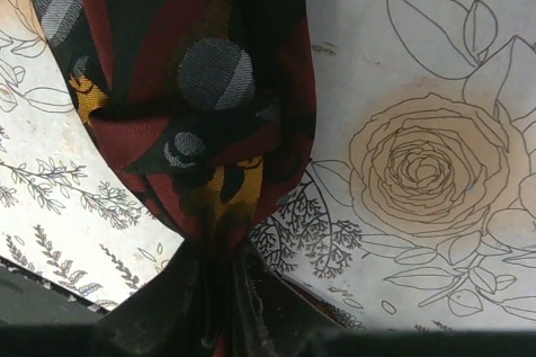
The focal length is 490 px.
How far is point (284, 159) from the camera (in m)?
0.12
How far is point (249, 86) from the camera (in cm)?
10.0
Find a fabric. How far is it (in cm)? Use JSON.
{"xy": [184, 55], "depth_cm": 9.8}
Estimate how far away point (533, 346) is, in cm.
3.3
